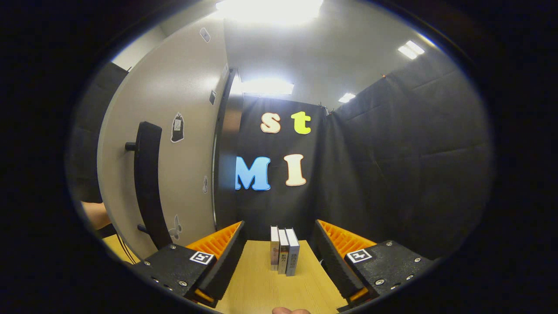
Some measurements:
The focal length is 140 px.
Question: Determine whether the pale cabinet door at (174, 165) is positioned at a distance of less than 30cm from the camera. Return a boolean.
Answer: true

Question: Which is nearer in depth, point (265, 217) or point (302, 261)?
Answer: I'd say point (302, 261).

Question: For this image, determine the depth of point (234, 184).
Answer: 65.8cm, roughly.

Question: Which lies at a shorter distance from the camera: point (253, 129) or point (196, 233)?
Answer: Point (196, 233) is the nearer one.

Question: What is the direct line distance between the pale cabinet door at (174, 165) and point (244, 148)?
Answer: Somewhere around 92.0cm.

Question: If you stretched a string from point (302, 261) straight to point (253, 129), how long would it be?
Answer: Straight line: 115.3cm.

Question: Let me know the depth of point (244, 148).
Answer: Somewhere near 108.7cm.

Question: please estimate depth for point (348, 112)
Answer: Roughly 94.1cm.

